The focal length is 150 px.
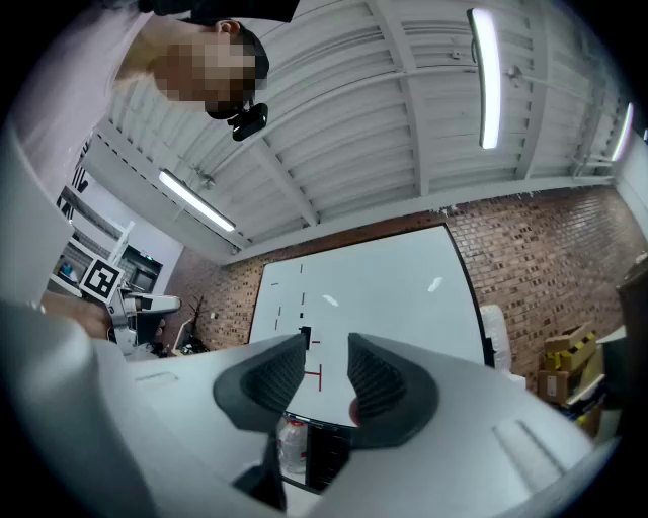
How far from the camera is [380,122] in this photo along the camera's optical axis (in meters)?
1.169

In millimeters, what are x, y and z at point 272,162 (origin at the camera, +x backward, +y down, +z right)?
(-1443, -1036, -565)

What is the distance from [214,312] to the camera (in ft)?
7.645

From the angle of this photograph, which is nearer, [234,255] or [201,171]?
[201,171]

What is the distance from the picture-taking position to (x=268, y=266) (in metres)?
1.087

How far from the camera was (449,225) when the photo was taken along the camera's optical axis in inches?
52.60

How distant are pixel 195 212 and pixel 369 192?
282.2 centimetres

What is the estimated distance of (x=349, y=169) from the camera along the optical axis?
1.637 metres

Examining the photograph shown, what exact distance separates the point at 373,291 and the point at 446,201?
1663 mm

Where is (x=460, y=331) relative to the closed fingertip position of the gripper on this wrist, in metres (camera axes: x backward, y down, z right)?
(-0.330, 0.225, 0.520)

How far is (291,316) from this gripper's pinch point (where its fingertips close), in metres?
0.765

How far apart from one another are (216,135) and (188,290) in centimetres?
403.0

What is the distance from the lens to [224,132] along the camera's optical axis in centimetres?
118.6

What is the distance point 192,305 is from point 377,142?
462.2cm

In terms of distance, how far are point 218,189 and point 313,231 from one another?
60.39 inches

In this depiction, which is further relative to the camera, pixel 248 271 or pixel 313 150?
pixel 248 271

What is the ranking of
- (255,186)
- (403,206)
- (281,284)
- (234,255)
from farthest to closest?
(234,255), (255,186), (403,206), (281,284)

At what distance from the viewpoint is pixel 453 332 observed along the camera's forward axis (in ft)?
1.472

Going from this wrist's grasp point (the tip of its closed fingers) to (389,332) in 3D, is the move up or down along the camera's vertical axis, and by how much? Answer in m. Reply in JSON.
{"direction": "down", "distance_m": 0.248}

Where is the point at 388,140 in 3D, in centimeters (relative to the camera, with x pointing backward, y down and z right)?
(-130.7, -124.8, 66.2)

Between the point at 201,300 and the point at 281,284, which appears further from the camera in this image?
the point at 201,300

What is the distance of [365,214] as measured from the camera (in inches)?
75.11

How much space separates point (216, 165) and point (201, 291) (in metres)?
2.787

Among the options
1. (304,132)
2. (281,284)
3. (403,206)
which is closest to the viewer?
(281,284)

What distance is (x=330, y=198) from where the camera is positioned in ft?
6.649

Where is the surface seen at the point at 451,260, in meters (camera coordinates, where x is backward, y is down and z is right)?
(-0.577, 0.009, 0.567)

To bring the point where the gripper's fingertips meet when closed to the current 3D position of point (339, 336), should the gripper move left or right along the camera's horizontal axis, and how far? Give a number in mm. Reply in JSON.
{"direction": "right", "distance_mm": 71}
